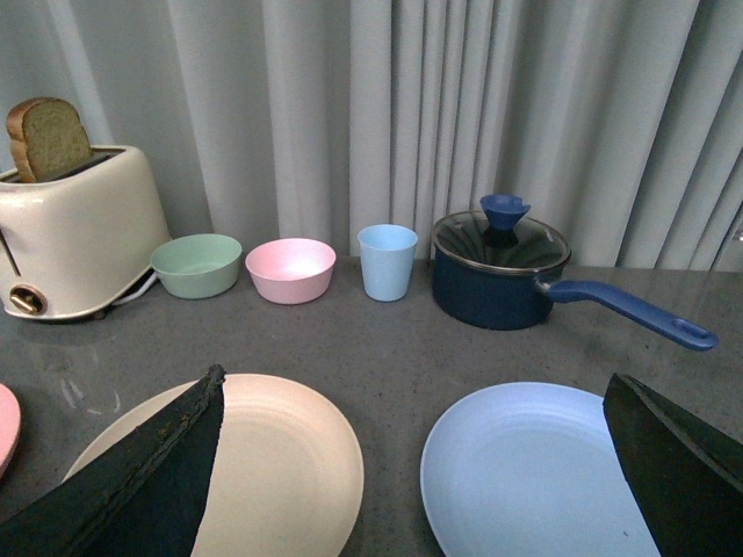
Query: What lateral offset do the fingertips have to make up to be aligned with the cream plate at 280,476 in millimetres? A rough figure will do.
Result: 81 to the left
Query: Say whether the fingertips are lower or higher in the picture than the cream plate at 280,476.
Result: Higher.
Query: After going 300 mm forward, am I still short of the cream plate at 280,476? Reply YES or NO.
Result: NO.
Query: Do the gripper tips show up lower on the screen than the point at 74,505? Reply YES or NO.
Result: NO.
